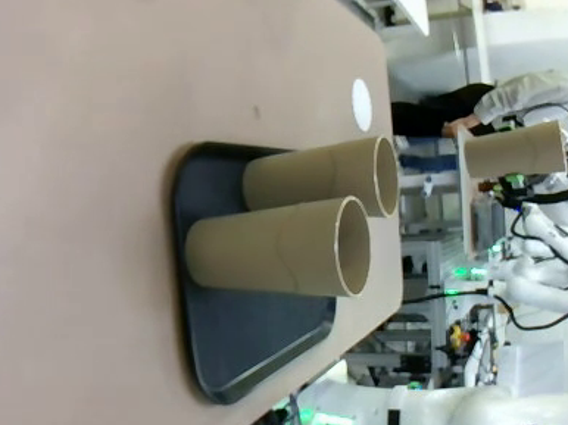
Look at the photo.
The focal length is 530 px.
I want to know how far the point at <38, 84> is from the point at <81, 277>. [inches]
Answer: 5.8 in
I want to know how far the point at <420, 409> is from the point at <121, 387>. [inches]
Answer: 27.5 in
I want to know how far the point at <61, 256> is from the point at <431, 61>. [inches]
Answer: 147.6 in
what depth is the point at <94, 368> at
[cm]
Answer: 39.5 cm
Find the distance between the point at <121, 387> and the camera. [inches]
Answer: 16.4 in
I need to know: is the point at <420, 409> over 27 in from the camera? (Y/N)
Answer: Y
